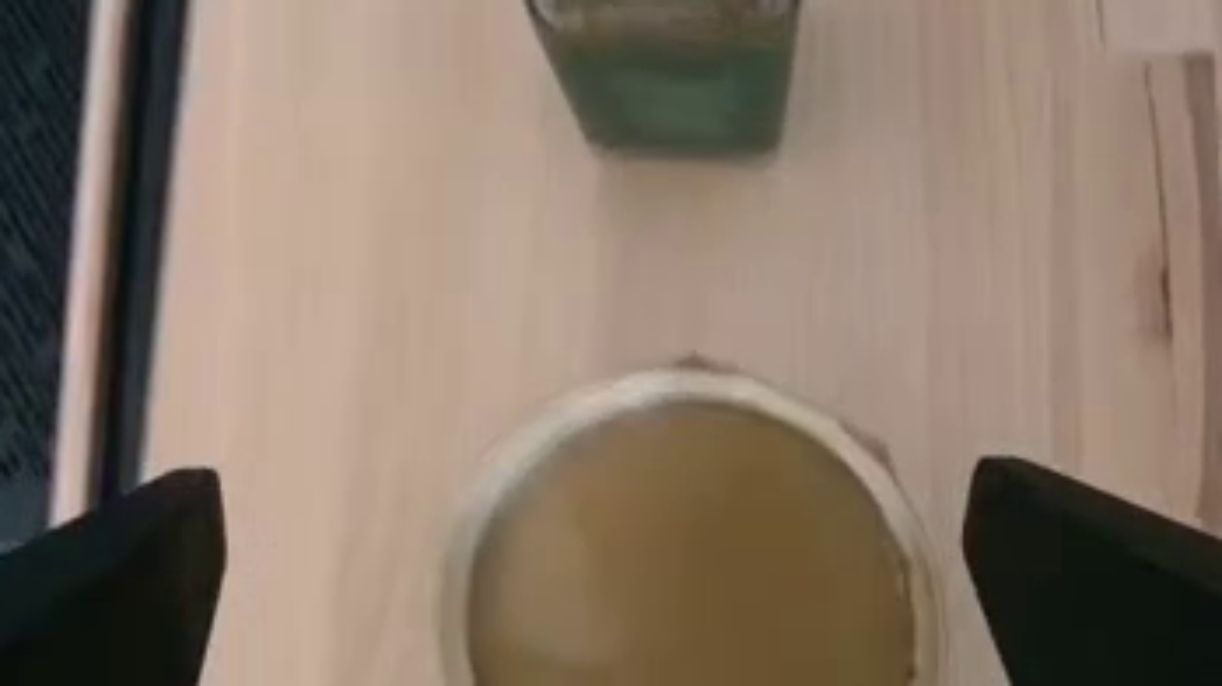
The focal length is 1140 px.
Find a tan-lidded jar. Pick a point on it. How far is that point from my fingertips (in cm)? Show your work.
Where the fingertips would meet: at (614, 517), depth ≈ 11.0 cm
Tan-lidded jar: at (688, 607), depth ≈ 13.0 cm
Ahead = object depth - fingertip depth = 13.0 - 11.0 = 2.0 cm
Right of the fingertips ≈ 1.0 cm
Down from the fingertips ≈ 1.4 cm
Total distance = sqrt(ahead^2 + right^2 + down^2) = sqrt(2.0^2 + 1.0^2 + 1.4^2) = 2.6 cm
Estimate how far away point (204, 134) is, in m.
0.27
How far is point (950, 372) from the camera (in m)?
0.23
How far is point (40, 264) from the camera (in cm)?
74.8
